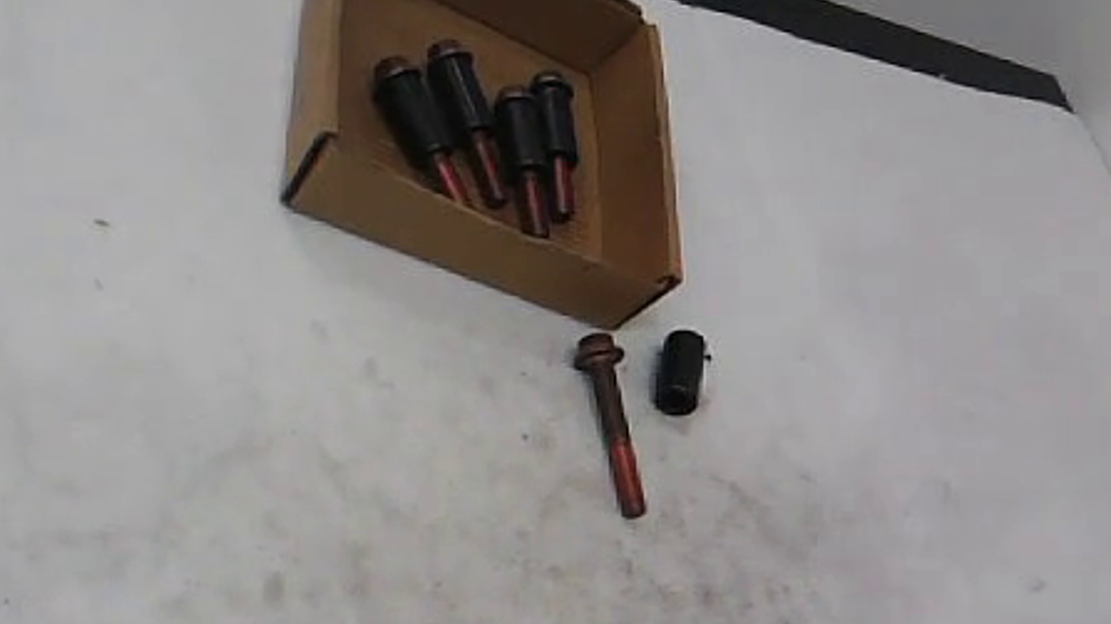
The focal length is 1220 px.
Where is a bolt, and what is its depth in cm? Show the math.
Location: (615, 421)
Edge pixels: (594, 333), (622, 515)
Apparent span = √((622 - 594)² + (515 - 333)²) = 184 px
True span ≈ 7.2 cm
Depth = focal length × true span / apparent span = 1220 × 7.2 / 184 = 47.7 cm
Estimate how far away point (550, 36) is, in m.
0.56
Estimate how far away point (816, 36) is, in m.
0.73
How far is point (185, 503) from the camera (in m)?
0.37
